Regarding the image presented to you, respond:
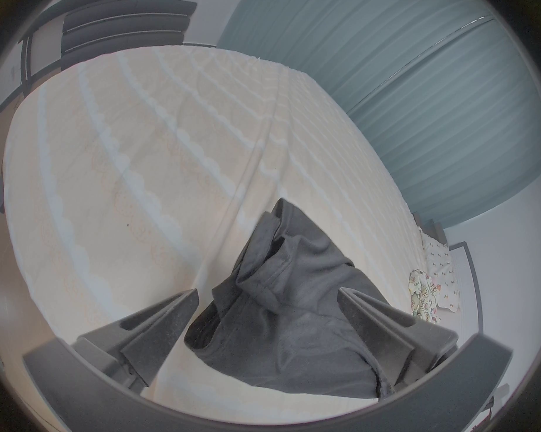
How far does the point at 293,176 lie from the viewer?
23.8cm

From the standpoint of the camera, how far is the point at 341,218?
279 mm

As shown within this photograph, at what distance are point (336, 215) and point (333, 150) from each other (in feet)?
0.752

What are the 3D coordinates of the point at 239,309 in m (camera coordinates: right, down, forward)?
(-0.025, 0.075, 0.109)

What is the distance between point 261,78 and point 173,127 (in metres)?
0.356

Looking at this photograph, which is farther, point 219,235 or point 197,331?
point 219,235

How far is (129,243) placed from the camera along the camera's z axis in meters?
0.093

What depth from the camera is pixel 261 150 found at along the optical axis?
0.704 ft

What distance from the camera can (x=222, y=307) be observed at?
0.342 feet

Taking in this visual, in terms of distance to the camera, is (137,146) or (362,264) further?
(362,264)

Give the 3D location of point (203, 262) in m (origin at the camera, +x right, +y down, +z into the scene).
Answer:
(-0.058, 0.041, 0.122)

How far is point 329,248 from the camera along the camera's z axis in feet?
0.656

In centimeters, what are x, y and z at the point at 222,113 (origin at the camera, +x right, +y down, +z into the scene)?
(-7.5, -16.5, 21.0)

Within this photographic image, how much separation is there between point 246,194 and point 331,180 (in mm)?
219

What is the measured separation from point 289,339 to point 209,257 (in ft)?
0.358

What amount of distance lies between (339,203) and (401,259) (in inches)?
17.35

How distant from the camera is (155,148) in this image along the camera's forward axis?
0.131m

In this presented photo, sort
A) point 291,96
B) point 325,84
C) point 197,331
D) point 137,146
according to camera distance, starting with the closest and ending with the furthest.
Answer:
point 197,331, point 137,146, point 291,96, point 325,84

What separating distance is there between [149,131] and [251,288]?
0.201 m

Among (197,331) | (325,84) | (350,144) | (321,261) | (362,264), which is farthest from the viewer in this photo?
(325,84)

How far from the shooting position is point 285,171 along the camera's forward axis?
0.231 meters

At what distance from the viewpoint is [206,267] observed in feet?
0.400

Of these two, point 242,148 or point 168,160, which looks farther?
point 242,148
